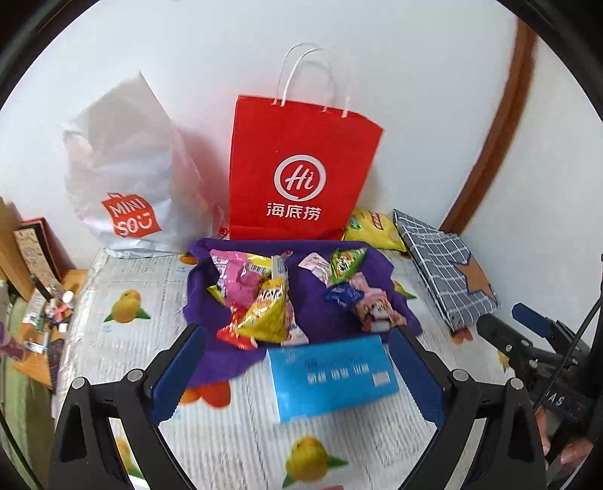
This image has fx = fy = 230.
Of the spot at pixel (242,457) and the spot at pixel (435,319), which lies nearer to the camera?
spot at pixel (242,457)
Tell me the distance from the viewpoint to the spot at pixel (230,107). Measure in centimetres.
33.5
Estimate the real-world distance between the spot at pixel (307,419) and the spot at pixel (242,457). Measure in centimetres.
9.6
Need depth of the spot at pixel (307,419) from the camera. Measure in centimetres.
24.2
